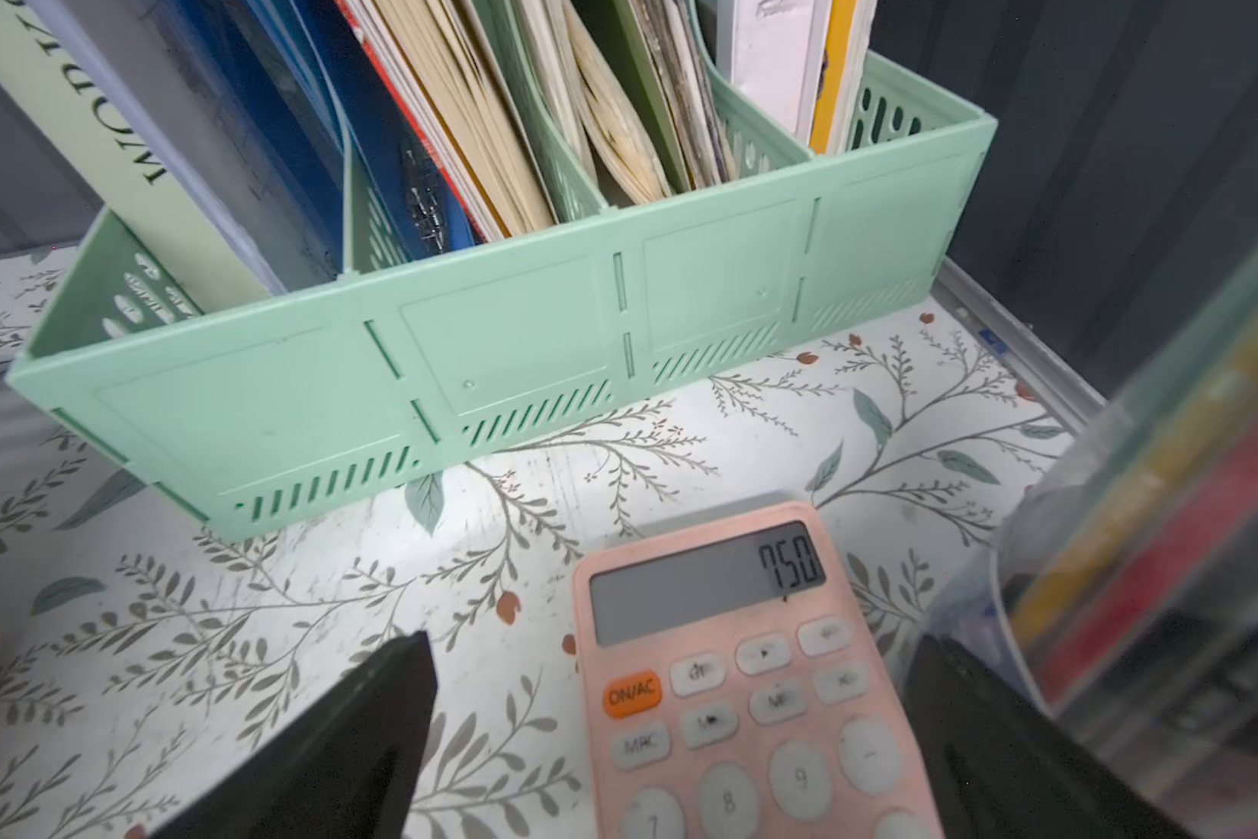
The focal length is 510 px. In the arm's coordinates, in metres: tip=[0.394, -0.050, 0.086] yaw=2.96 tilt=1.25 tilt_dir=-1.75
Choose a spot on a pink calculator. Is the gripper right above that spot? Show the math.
Pink calculator: at (726, 699)
Where the gripper would land: (684, 755)
Offset right in the picture ~ 0.013 m
Offset up in the picture ~ 0.014 m
Picture right, in the arm's axes = (cos(yaw), sin(yaw)) = (cos(2.96), sin(2.96)) = (-0.984, 0.181)
Picture up, in the arm's axes = (-sin(yaw), cos(yaw)) = (-0.181, -0.984)
Move = offset right * picture right + offset up * picture up = 0.013 * (-0.984, 0.181) + 0.014 * (-0.181, -0.984) = (-0.015, -0.011) m
Target = tip + move = (0.394, -0.050) + (-0.015, -0.011) = (0.379, -0.061) m
Length of the move = sqrt((-0.015)**2 + (-0.011)**2) = 0.019 m
Lined up (within 0.02 m)? 0.019 < 0.02, so yes
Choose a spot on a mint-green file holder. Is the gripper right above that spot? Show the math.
Mint-green file holder: at (521, 352)
Where the gripper would land: (684, 755)
Offset right in the picture ~ -0.062 m
Offset up in the picture ~ 0.115 m
Picture right, in the arm's axes = (cos(yaw), sin(yaw)) = (cos(2.96), sin(2.96)) = (-0.984, 0.181)
Picture up, in the arm's axes = (-sin(yaw), cos(yaw)) = (-0.181, -0.984)
Move = offset right * picture right + offset up * picture up = -0.062 * (-0.984, 0.181) + 0.115 * (-0.181, -0.984) = (0.040, -0.124) m
Target = tip + move = (0.394, -0.050) + (0.040, -0.124) = (0.434, -0.174) m
Length of the move = sqrt(0.040**2 + (-0.124)**2) = 0.130 m
Lined up (within 0.02 m)? 0.130 >= 0.02, so no
